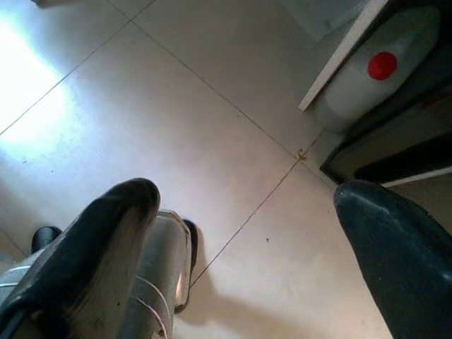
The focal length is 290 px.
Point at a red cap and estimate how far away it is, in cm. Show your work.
Location: (381, 65)
Edges: (373, 56), (391, 74)
Size in the image = sqrt((391 - 373)^2 + (74 - 56)^2) = 25 px
Physical size ≈ 4.5 cm
Distance from the camera = focal length * physical size / size in the image = 290 * 4.5 / 25 = 52.2 cm
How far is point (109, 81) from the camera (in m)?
0.712
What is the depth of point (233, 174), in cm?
69.4
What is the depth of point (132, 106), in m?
0.702
